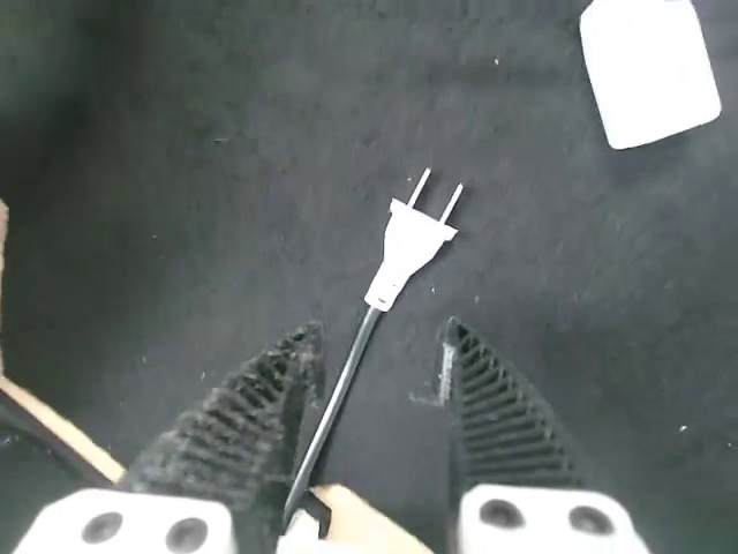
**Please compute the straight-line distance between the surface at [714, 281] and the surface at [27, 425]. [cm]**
25.9 cm

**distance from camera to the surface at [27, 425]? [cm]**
19.4 cm

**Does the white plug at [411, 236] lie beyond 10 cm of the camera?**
yes

